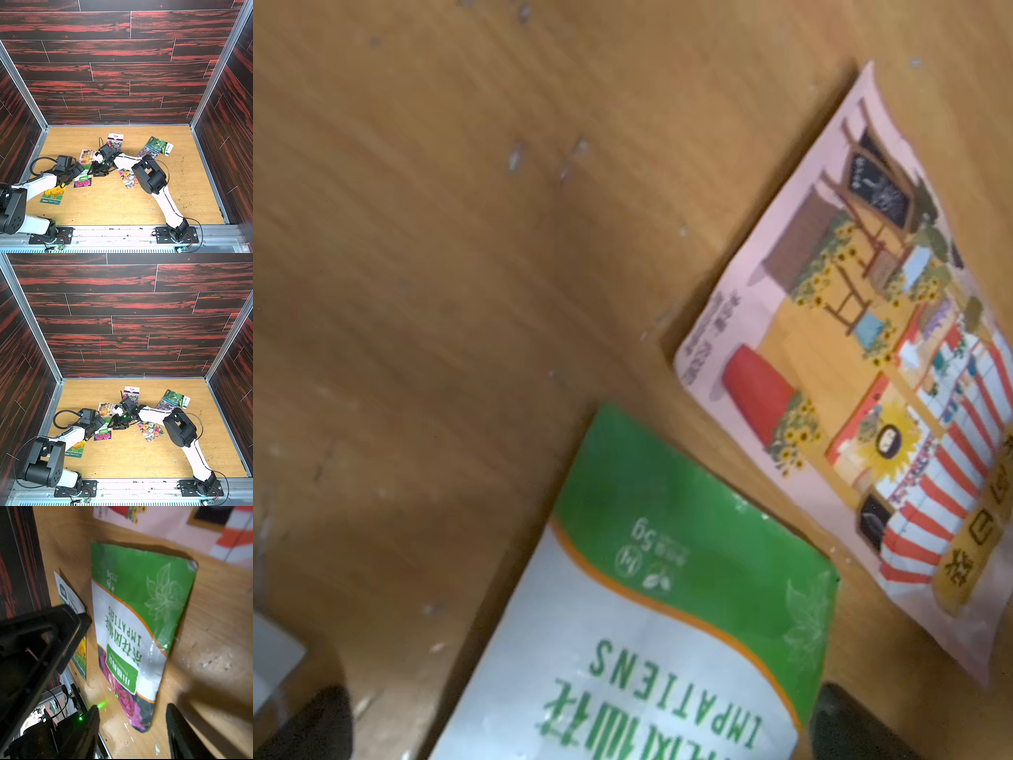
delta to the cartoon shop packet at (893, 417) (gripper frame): 4 inches to the right, then 1 inch up, then 3 inches forward
